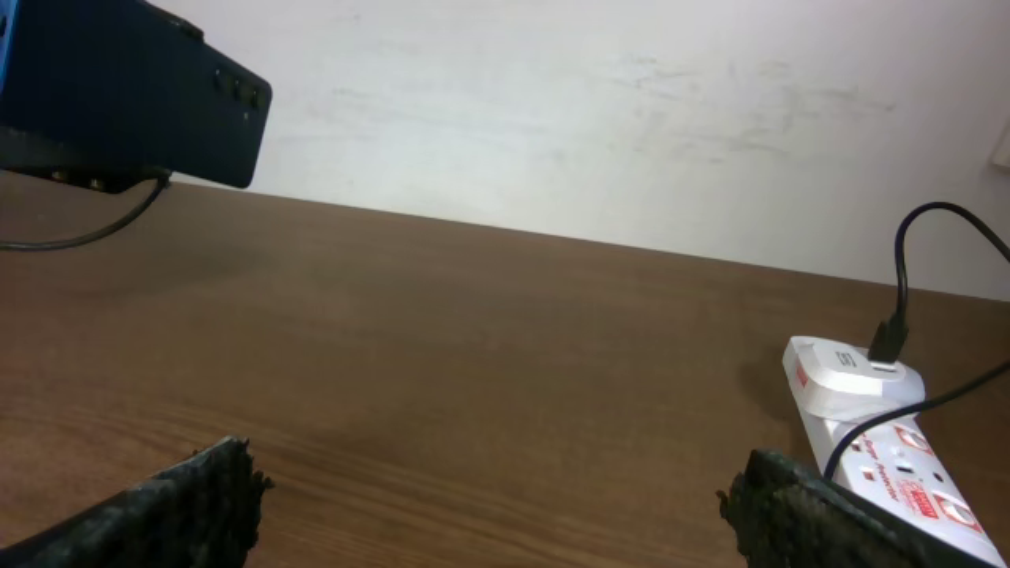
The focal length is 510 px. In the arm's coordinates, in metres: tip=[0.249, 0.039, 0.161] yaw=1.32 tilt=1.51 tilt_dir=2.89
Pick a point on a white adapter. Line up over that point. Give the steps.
White adapter: pixel (846, 388)
Where the gripper would land: below the picture
Gap right in the picture ≈ 0.220 m
Gap up in the picture ≈ 0.183 m
Picture right, in the arm's axes = (cos(yaw), sin(yaw)) = (cos(1.32), sin(1.32)) = (0.248, 0.969)
Picture up, in the arm's axes = (-sin(yaw), cos(yaw)) = (-0.969, 0.248)
Move = gap right · picture right + gap up · picture up = 0.220 · (0.248, 0.969) + 0.183 · (-0.969, 0.248) = (-0.123, 0.259) m
Target = tip + move = (0.249, 0.039) + (-0.123, 0.259) = (0.126, 0.298) m
Distance to move = √((-0.123)² + 0.259²) = 0.287 m
Lined up before moving (within 0.02 m)? 0.287 ≥ 0.02, so no
